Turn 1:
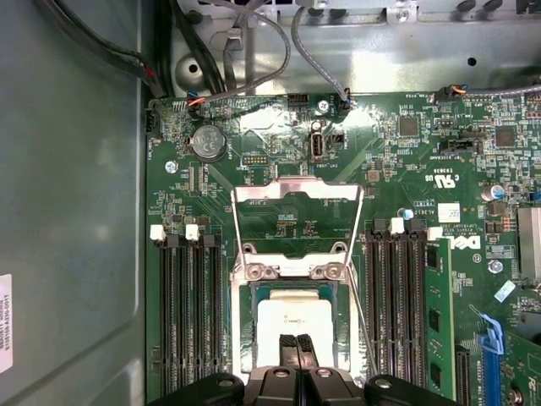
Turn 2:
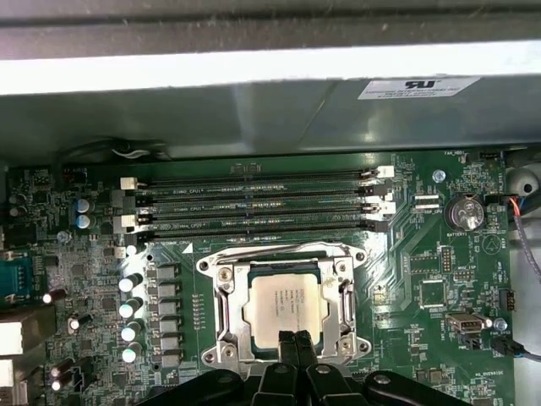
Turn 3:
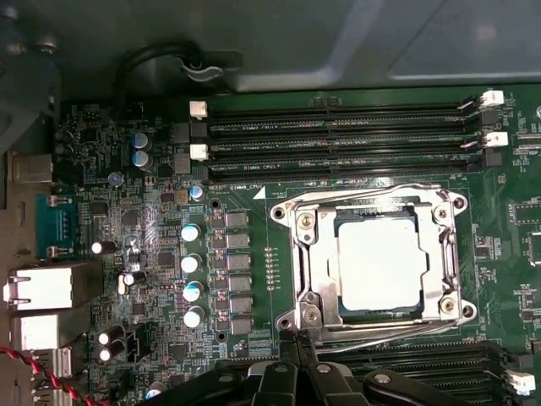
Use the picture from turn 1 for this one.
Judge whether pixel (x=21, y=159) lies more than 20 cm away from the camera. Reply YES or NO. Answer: NO
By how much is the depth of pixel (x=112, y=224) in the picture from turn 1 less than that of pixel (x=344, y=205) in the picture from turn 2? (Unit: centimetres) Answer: 2.9 cm
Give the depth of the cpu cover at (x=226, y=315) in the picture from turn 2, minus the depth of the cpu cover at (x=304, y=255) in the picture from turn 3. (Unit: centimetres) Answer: 3.1 cm
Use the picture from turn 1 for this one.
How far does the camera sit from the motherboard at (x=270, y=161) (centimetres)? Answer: around 20.6 cm
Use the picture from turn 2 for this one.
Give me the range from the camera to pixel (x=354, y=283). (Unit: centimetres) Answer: around 20.4 cm
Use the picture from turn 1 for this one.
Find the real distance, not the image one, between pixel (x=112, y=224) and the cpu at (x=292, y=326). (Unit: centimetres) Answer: around 11.4 cm
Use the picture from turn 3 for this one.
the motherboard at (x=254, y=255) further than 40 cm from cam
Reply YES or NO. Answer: NO
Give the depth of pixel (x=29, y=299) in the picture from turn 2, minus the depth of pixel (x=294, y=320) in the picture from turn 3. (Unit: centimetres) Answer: 2.8 cm
